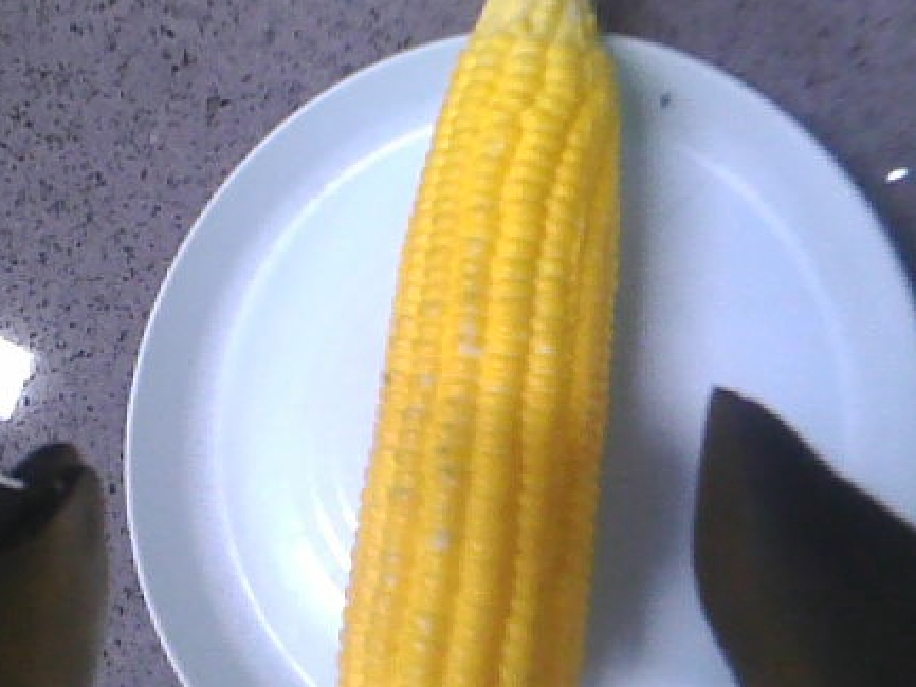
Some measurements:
(1) Straight-line distance, gripper fingertips to the corn at <472, 548>?
Solution: 8.6 centimetres
(2) Straight-line distance, gripper fingertips to the plate at <764, 288>?
Solution: 13.7 centimetres
